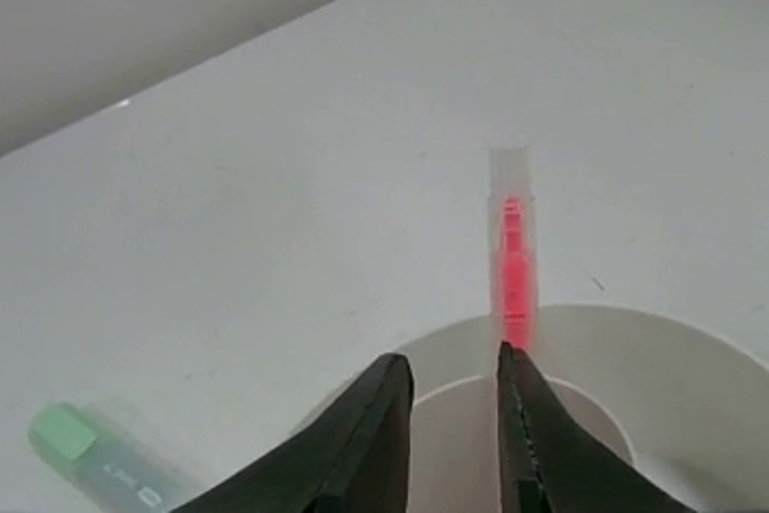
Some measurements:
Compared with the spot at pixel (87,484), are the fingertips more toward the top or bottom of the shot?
top

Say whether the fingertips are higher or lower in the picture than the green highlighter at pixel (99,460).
higher

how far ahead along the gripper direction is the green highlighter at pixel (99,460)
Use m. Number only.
0.077

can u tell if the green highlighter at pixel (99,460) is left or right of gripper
left

